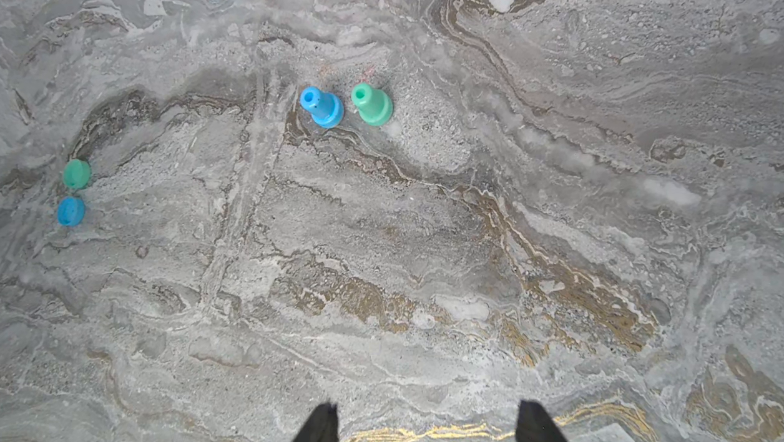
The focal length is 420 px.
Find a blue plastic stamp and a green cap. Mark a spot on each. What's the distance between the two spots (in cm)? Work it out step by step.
Blue plastic stamp: pixel (321, 102), depth ≈ 32.1 cm
Green cap: pixel (371, 99), depth ≈ 30.7 cm
Offset in the image plane ≈ 4.0 cm
Depth offset = 32.1 − 30.7 = 1.4 cm
Distance = √(offset in the image plane² + depth offset²) = √(4.0² + 1.4²) = 4.2 cm
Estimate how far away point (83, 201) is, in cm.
40.7
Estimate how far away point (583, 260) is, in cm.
27.9
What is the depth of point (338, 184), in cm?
33.8
